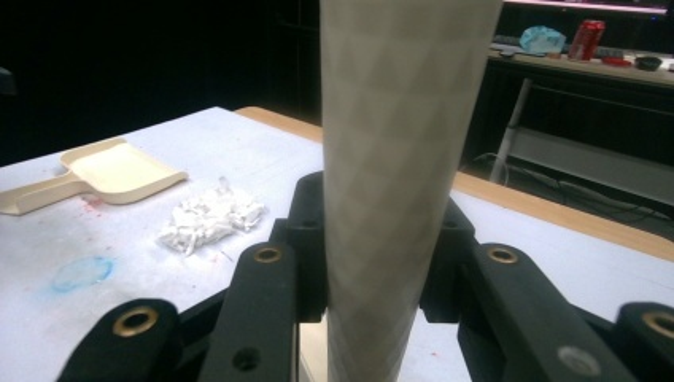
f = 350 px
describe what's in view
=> A black gripper holds a pale, triangle-patterned cylindrical object over a white table with a cream dustpan and a pile of small white scraps, with a cluttered desk in the background.
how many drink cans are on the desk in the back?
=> There is one drink can on the desk.
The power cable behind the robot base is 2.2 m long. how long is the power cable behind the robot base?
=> 2.2 m
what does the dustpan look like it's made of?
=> Cream-coloured plastic
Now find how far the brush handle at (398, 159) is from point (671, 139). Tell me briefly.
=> Close to 174.1 centimetres.
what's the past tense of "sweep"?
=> Swept
